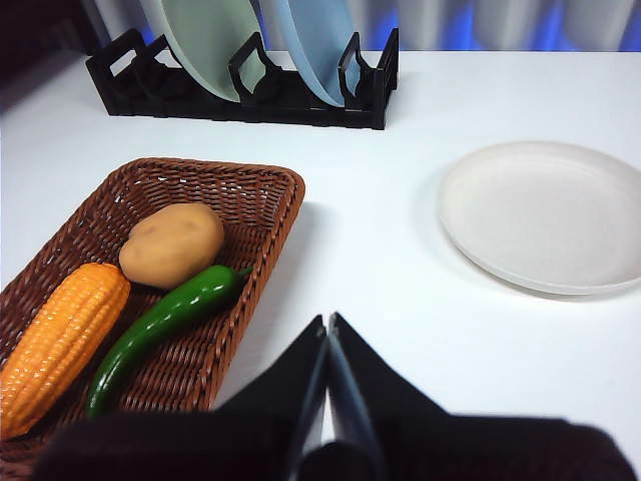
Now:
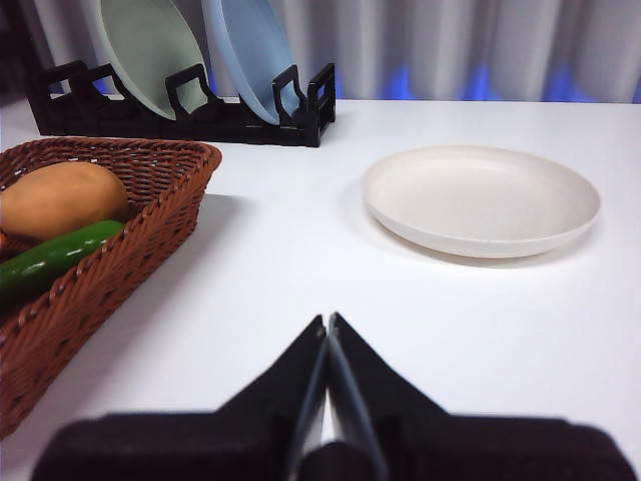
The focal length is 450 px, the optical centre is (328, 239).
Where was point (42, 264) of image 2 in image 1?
[171, 315]
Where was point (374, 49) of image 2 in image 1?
out of view
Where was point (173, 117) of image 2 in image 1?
[237, 100]
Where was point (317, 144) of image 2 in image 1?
[383, 127]
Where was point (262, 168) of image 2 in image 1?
[331, 160]
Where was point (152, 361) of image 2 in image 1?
hidden
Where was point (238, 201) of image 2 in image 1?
[316, 210]
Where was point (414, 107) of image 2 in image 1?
[480, 62]
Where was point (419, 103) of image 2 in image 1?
[485, 55]
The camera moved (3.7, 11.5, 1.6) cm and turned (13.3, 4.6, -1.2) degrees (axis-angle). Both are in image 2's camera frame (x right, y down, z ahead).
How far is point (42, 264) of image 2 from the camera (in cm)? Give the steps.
Match in image 1: (171, 315)
Lens distortion: small
Without the rotation = (171, 315) rotated by (-13.3, -4.6, 1.2) degrees = (113, 430)
Shift in y = 430 - 264 = 166 px
Pixels from centre = 430 - 239 = 191 px
Depth = (focal length * move down - pixels from centre * move ahead) / shift = (450 * 11.5 - 191 * 1.6) / 166 = (5175 - 305.6) / 166 = 4869.4 / 166 = 29.3 cm
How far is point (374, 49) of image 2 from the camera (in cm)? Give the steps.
Match in image 1: out of view, so can't triangulate
Depth ≈ 73.3 cm
